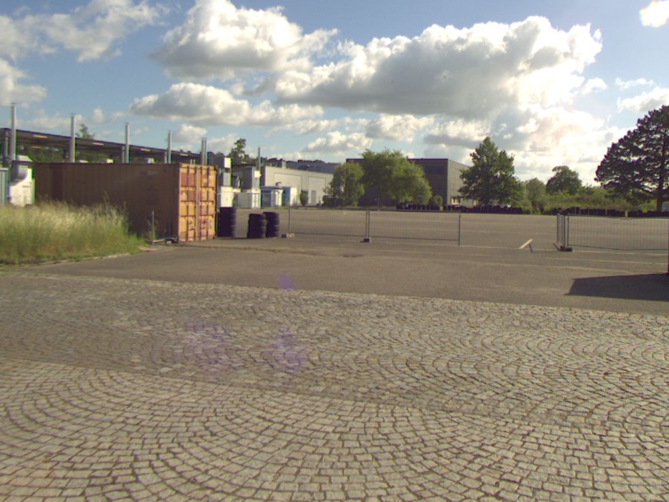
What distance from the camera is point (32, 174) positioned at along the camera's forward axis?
78.3 ft

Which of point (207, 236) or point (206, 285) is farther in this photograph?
point (207, 236)

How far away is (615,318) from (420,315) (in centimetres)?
276

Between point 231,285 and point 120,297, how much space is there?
94.5 inches

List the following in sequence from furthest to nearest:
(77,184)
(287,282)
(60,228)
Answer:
(77,184)
(60,228)
(287,282)

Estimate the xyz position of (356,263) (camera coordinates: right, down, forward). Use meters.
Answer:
(0.54, 0.28, 15.77)

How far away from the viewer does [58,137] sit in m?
68.0

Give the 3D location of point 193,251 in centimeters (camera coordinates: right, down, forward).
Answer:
(-389, -1, 1849)

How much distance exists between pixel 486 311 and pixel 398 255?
9194 millimetres

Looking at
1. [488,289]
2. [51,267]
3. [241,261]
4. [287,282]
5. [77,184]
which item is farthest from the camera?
[77,184]

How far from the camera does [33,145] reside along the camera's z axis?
7239cm

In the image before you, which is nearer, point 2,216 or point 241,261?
point 241,261

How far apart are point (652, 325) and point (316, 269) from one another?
24.3ft

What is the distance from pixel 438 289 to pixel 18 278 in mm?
7883

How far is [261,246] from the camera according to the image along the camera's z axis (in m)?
20.7

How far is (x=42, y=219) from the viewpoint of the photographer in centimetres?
1798

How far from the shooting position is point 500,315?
9.09 metres

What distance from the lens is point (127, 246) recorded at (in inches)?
736

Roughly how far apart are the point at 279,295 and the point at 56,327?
12.3 feet

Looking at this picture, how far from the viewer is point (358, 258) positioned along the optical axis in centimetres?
1704

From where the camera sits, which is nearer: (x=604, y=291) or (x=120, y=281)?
(x=604, y=291)

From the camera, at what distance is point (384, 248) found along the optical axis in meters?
20.4

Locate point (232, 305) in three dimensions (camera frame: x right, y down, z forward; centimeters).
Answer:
(-147, 75, 972)
